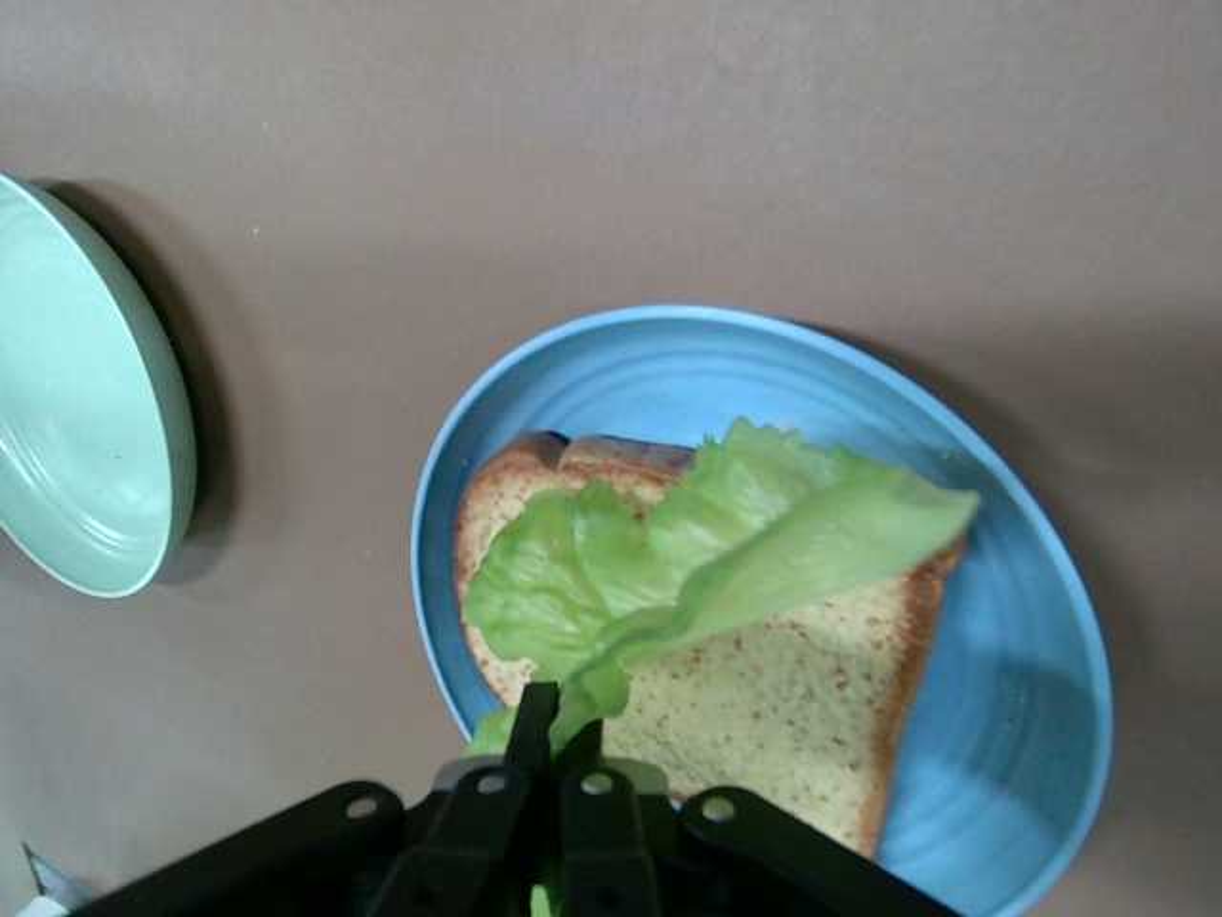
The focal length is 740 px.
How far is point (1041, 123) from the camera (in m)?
0.15
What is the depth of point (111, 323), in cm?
31.1
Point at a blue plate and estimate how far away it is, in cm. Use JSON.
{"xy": [1007, 740], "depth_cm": 17.9}
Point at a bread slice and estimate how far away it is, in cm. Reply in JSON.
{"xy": [787, 707], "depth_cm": 18.4}
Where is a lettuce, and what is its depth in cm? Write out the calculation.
Pixel: (596, 583)
Opposite edges: (494, 650), (865, 457)
Span in the image = √((865 - 494)² + (650 - 457)²) = 418 px
Real span ≈ 10.6 cm
Distance = focal length × real span / span in the image = 740 × 10.6 / 418 = 18.8 cm
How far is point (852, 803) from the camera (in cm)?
18.6
